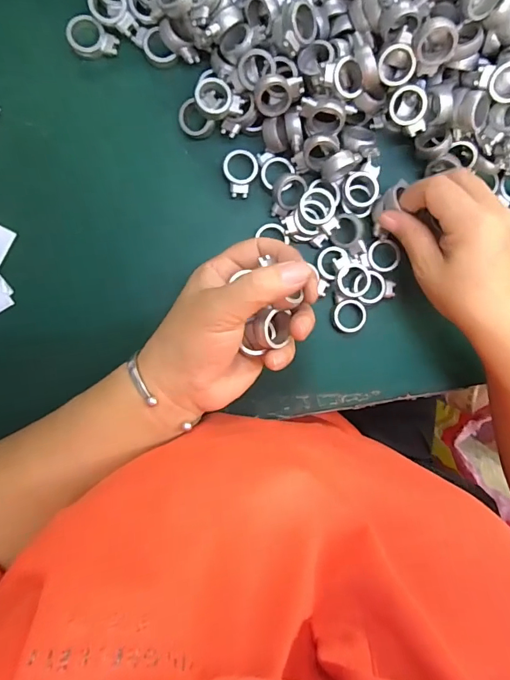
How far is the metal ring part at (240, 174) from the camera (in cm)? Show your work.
Edges: (240, 149), (240, 198)
Real size ≈ 3.7 cm
Apparent size = 198 − 149 = 49 px
Focal length ≈ 420 px
Depth = focal length × real size / apparent size = 420 × 3.7 / 49 = 31.7 cm
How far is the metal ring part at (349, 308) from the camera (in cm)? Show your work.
Edges: (349, 298), (349, 334)
Real size ≈ 2.8 cm
Apparent size = 334 − 298 = 36 px
Depth = focal length × real size / apparent size = 420 × 2.8 / 36 = 32.7 cm
